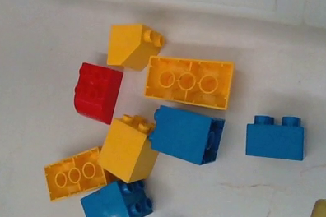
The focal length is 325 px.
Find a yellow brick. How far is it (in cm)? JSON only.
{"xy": [131, 45], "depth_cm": 24.2}
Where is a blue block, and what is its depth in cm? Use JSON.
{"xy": [186, 134], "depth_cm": 21.4}
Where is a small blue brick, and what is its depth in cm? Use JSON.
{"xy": [275, 137], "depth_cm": 18.7}
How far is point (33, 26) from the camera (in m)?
0.343
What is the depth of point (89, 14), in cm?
30.5
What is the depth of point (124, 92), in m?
0.278
